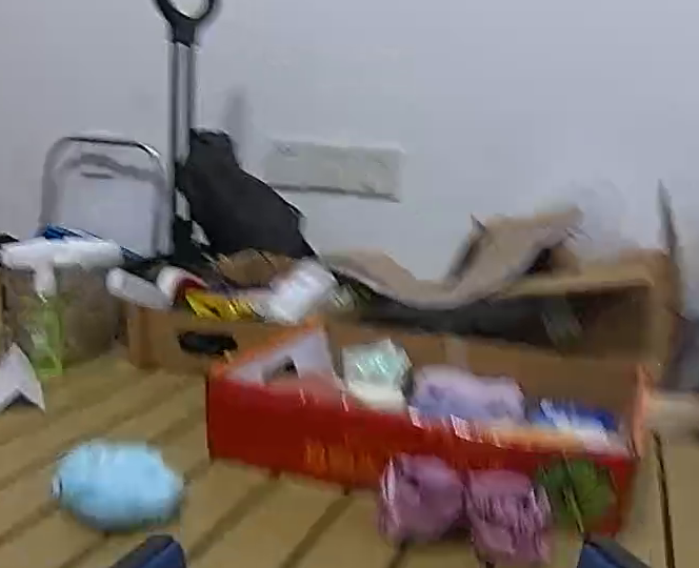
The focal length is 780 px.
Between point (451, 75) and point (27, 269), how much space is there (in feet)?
2.660

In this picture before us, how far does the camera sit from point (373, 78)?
1.371 meters

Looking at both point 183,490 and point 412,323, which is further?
point 412,323

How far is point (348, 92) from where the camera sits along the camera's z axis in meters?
1.388

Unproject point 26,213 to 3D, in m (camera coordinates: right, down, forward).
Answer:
(-0.717, -0.169, 1.641)

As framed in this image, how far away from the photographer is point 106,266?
34.79 inches

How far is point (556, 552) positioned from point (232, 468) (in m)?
0.259

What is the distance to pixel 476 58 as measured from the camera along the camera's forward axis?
1307mm

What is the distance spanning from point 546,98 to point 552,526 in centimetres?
92.3

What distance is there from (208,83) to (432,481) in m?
1.151

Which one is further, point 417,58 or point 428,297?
point 417,58

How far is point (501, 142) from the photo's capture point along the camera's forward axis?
51.68 inches

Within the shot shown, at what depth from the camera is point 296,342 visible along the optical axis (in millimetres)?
754

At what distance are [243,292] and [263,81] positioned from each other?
647 mm

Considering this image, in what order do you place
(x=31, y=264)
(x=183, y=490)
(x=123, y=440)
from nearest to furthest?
(x=183, y=490), (x=123, y=440), (x=31, y=264)

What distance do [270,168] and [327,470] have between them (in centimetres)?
95.6

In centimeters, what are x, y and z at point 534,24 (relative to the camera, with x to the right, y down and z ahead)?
(30.9, -44.9, 126.6)

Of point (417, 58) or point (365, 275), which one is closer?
point (365, 275)

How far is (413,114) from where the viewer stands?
4.448ft

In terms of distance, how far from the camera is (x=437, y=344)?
0.771 m

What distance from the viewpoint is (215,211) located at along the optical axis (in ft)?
4.032

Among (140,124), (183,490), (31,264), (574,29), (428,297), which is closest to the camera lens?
(183,490)

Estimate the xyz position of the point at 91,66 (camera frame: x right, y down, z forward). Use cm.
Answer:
(-54.2, -46.4, 154.6)
